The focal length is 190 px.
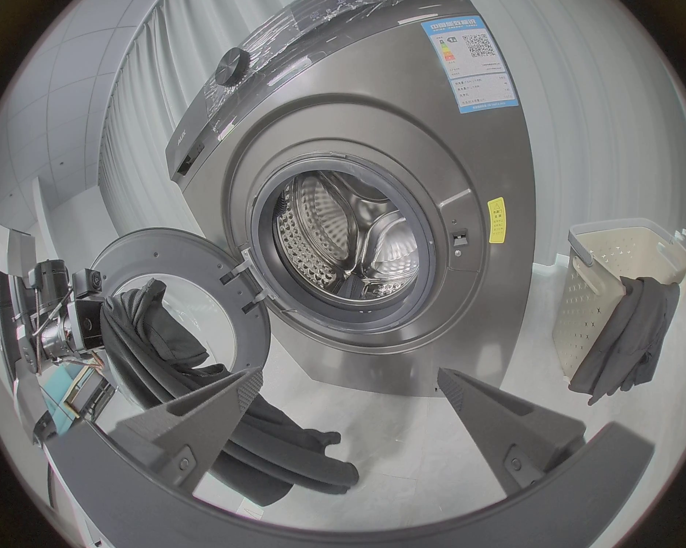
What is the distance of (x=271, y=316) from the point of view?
1.525 ft

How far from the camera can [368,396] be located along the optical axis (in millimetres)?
538

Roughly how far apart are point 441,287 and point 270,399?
75.3cm

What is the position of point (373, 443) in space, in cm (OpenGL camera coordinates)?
(8.0, -46.1, -40.7)

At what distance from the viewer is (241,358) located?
393 millimetres

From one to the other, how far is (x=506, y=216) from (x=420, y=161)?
0.119 meters

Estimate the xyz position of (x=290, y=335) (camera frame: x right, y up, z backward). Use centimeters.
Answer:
(-13.9, -16.5, -48.6)

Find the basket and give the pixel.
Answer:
[616,272]

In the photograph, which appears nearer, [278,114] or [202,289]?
[278,114]

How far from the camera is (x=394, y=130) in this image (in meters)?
0.174

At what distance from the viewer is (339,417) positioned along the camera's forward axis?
51.1cm

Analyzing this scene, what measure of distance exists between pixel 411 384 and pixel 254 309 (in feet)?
1.386

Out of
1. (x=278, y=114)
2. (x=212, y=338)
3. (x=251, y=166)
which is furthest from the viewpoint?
(x=212, y=338)

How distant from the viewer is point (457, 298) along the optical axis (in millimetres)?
259

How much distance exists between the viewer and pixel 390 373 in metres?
0.430

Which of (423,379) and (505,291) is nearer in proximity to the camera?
(505,291)

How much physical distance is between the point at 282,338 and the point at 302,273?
0.207 metres

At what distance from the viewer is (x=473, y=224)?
0.198m
